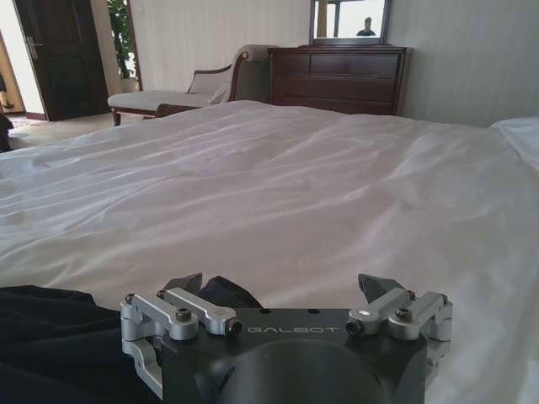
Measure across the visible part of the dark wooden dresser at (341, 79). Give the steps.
Actual size ≈ 109.9 cm
Edges: (270, 79), (402, 79)
Size in the image = 402 - 270 = 132 px
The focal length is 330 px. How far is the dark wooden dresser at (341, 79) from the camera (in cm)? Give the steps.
Depth = focal length × actual size / size in the image = 330 × 109.9 / 132 = 274.8 cm
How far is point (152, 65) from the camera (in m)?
4.00
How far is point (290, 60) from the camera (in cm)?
279.7
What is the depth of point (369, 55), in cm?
251.1
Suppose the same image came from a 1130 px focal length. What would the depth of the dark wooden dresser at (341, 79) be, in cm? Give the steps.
Depth = focal length × actual size / size in the image = 1130 × 109.9 / 132 = 940.8 cm
